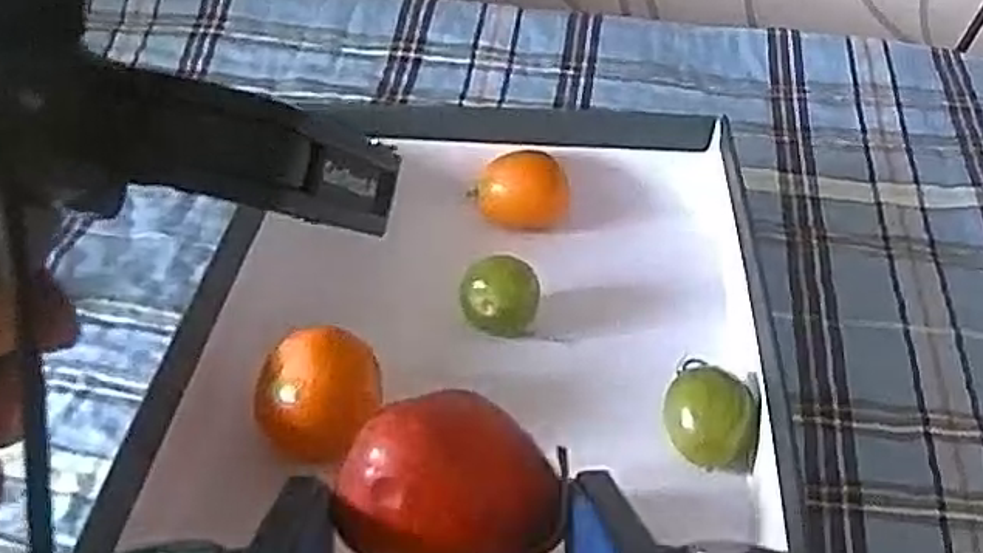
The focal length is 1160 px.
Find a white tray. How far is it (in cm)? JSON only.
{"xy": [650, 285], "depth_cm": 41.0}
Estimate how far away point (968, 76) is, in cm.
53.0
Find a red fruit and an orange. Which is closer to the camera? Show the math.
Red fruit: pixel (443, 496), depth ≈ 12.9 cm
Orange: pixel (315, 391), depth ≈ 32.4 cm
Comparison: 12.9 < 32.4
Closer to the camera: red fruit
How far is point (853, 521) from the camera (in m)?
0.316
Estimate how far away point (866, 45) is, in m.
0.549
